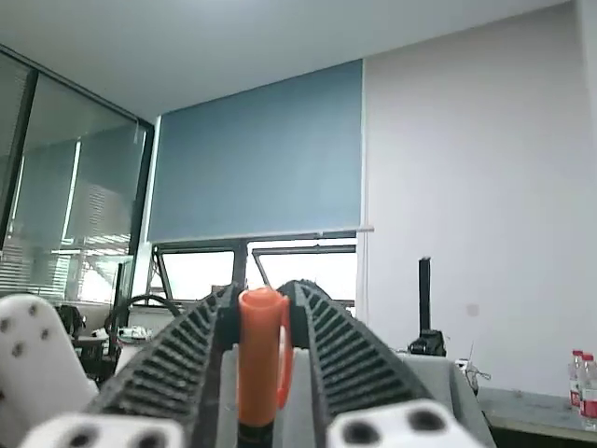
Q1. Let me know whether the spot at pixel (x=399, y=169) is farther from the camera than 93 centimetres. Write 1 for yes and 0 for no.
A1. 1

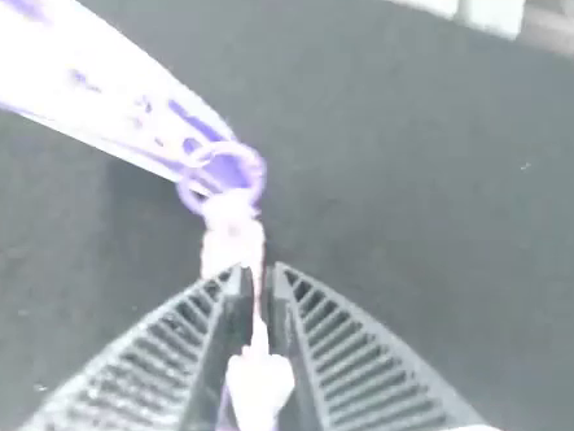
Q2. Let me know whether the spot at pixel (x=167, y=425) is farther from the camera than 22 centimetres. Write 1 for yes and 0 for no.
A2. 0

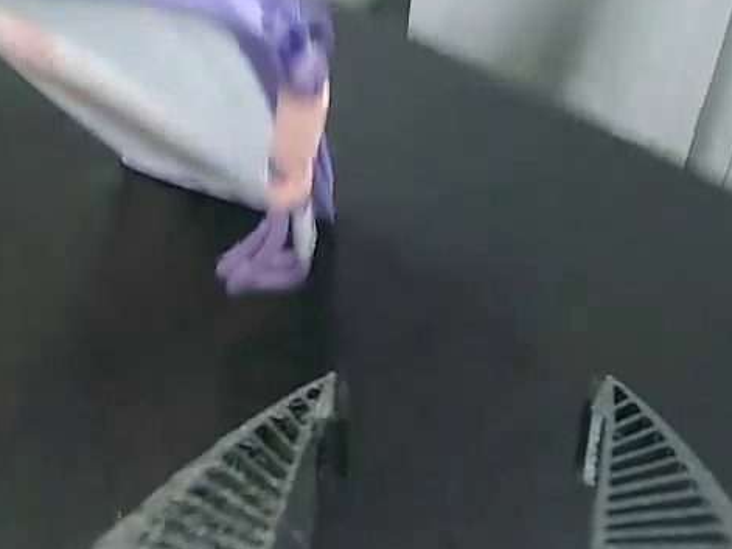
Q3. Let me know whether the spot at pixel (x=429, y=294) is farther from the camera than 80 centimetres. Write 1 for yes and 0 for no.
A3. 0

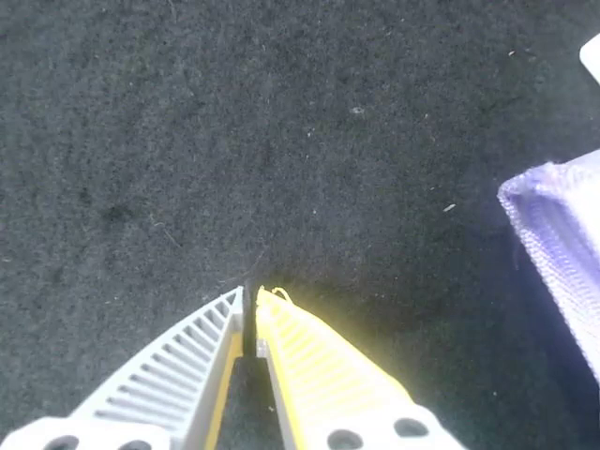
Q4. Let me know whether the spot at pixel (x=559, y=63) is farther from the camera than 20 centimetres. Write 1 for yes and 0 for no.
A4. 0

